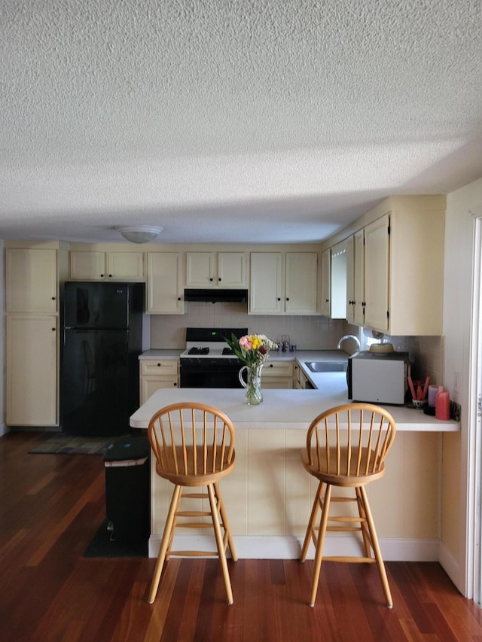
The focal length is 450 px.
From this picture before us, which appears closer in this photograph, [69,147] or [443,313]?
[69,147]

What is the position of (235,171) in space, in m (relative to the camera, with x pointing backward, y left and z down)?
(-2.11, 0.03, -0.70)

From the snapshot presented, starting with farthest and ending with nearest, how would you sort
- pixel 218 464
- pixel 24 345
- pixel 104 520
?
1. pixel 24 345
2. pixel 104 520
3. pixel 218 464

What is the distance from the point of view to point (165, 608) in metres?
2.20

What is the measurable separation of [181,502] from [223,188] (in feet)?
6.06

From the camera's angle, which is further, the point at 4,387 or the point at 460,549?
the point at 4,387

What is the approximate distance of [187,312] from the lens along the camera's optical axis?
214 inches

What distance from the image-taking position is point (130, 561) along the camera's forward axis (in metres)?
2.62

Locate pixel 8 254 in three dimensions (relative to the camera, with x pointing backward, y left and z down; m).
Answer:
(-4.80, 2.50, -0.71)

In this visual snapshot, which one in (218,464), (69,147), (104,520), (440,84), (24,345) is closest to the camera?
(440,84)

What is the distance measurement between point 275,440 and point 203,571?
2.72ft

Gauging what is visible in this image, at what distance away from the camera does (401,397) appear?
274 cm

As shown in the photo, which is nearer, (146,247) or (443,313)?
(443,313)

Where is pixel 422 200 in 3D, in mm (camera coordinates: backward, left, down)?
(-2611, -1063, -704)

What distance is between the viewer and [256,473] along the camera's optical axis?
105 inches

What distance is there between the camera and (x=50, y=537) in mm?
2846

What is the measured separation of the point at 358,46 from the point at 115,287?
401 centimetres

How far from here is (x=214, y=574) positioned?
2.50 m

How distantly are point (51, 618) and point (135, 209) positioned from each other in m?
2.35

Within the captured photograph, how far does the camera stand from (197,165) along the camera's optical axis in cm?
199

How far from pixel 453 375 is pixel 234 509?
4.88 feet

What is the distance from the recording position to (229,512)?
2680 mm

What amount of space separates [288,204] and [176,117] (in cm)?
148
